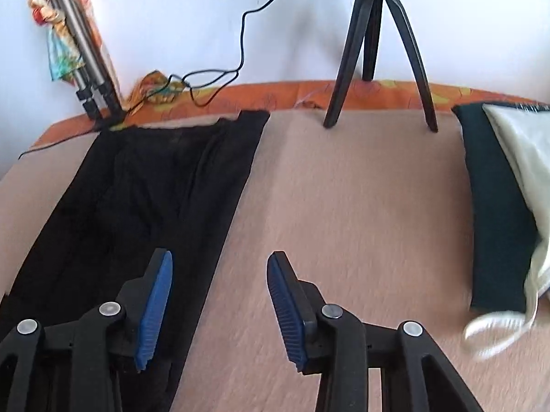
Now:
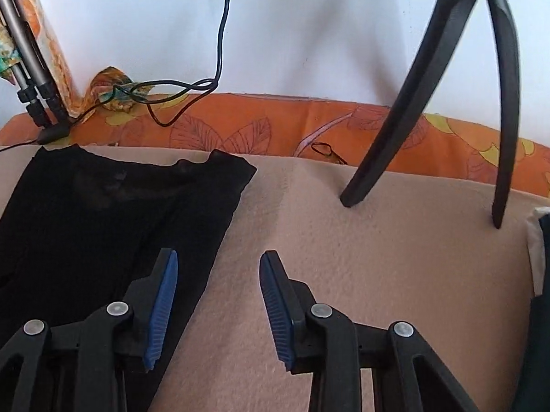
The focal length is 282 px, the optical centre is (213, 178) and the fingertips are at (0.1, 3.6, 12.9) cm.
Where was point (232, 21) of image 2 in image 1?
[246, 32]
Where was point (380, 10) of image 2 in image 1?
[336, 16]
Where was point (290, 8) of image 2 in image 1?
[282, 22]
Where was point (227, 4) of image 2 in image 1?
[243, 22]
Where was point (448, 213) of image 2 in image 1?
[396, 126]
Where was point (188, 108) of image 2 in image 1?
[218, 93]
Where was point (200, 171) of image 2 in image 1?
[232, 125]
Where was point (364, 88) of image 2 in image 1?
[332, 68]
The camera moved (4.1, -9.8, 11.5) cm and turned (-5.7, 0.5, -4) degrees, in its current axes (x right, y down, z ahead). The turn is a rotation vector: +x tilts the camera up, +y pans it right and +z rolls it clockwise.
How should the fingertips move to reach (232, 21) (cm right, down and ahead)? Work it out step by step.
Same point in image 1: (246, 32)
Lens distortion: too large to triangulate
Estimated depth ~ 24.0 cm
Right of the camera ~ 1.8 cm
Down from the camera ~ -15.1 cm
Offset = (right, down, depth) - fingertips = (1.8, -15.1, 24.0) - (0.1, 3.6, 12.9) = (1.7, -18.7, 11.1) cm
Is that point where the fingertips would close? no
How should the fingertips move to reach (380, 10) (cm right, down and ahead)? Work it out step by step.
Same point in image 1: (336, 16)
Lens distortion: noticeable, but triangulation still works here
Without the rotation = (336, 16) rotated by (5.7, -0.5, 4) degrees = (354, -13)
Parallax in x = 354 - 380 = -26 px
Pixels from centre = 354 - 213 = 141 px
Depth = (focal length * move right - pixels from centre * move ahead) / parallax = (282 * 4.1 - 141 * 11.5) / (-26) = (1156.2 - 1621.5) / (-26) = -465.3 / (-26) = 17.9 cm
Right of the camera ~ 14.5 cm
Down from the camera ~ -14.6 cm
Offset = (right, down, depth) - fingertips = (14.5, -14.6, 17.9) - (0.1, 3.6, 12.9) = (14.4, -18.2, 5.0) cm
Is that point where the fingertips would close? no
